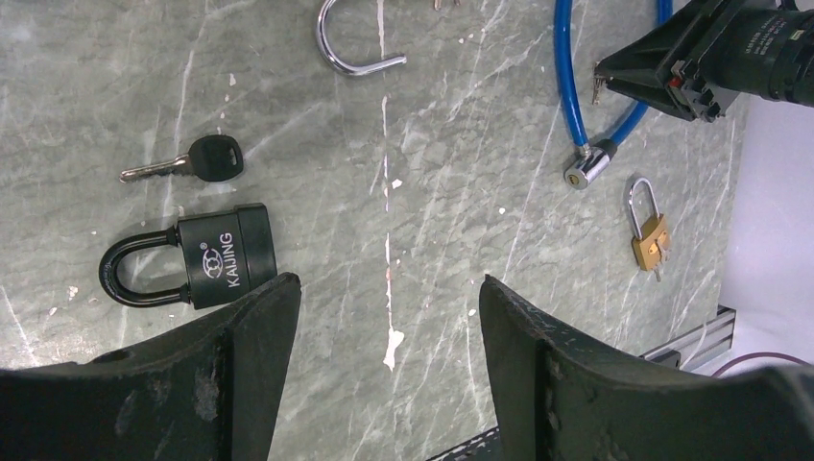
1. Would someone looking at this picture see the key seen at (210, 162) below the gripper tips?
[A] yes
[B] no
B
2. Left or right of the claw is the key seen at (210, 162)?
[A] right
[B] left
B
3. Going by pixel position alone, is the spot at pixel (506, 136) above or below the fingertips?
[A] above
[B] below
A
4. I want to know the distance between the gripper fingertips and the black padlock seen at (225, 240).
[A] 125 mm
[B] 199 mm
A
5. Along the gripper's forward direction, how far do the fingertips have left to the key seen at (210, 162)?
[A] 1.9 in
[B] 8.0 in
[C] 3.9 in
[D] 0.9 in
C
